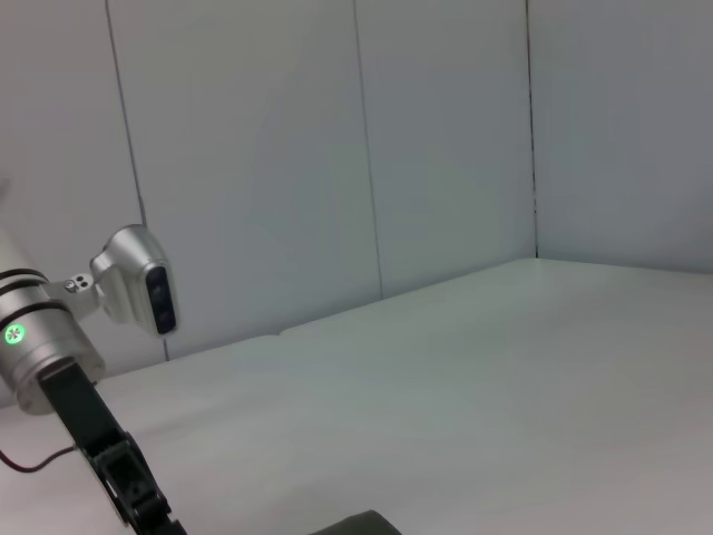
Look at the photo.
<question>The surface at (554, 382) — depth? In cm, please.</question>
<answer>70.2 centimetres</answer>
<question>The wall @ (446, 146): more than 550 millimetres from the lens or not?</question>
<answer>yes</answer>
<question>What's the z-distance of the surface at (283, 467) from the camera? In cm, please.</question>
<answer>58.0 centimetres</answer>
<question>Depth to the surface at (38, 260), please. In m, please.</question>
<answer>0.845 metres</answer>
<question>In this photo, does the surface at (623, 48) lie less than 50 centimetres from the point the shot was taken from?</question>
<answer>no</answer>
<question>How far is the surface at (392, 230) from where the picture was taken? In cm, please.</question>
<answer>115.6 centimetres</answer>
